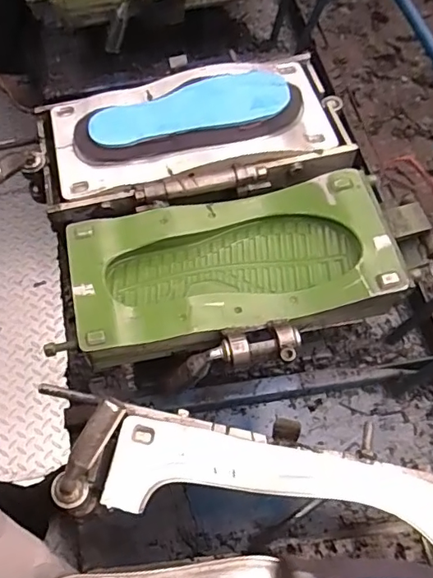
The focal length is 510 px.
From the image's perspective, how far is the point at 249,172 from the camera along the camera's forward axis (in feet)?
2.084

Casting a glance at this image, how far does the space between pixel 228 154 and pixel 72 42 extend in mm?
581

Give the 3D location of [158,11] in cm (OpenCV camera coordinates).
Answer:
(-9.7, -44.5, 85.5)

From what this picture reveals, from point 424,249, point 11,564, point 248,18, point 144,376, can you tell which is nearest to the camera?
point 11,564

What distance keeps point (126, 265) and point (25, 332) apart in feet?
3.047

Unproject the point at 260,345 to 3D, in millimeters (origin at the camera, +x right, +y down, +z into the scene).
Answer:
(42, 58, 522)

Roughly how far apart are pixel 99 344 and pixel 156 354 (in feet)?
0.234

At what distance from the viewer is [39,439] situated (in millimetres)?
1268

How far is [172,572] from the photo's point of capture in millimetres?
418

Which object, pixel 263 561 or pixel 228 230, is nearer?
pixel 263 561

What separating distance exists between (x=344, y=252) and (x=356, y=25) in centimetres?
76.9

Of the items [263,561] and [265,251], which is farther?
[265,251]

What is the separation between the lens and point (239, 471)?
0.475m

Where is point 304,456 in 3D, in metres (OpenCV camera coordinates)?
(0.080, 0.157, 0.483)

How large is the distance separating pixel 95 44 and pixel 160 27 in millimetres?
200

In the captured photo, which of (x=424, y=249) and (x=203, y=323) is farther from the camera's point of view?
(x=424, y=249)

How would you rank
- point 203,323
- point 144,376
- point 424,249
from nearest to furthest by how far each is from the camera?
point 203,323
point 424,249
point 144,376

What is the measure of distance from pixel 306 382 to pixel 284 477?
0.662 ft

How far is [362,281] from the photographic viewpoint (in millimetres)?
568

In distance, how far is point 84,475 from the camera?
0.475 metres

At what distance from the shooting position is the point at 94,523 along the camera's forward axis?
1.928 feet

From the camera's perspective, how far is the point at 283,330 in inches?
20.77

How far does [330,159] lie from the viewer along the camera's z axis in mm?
669
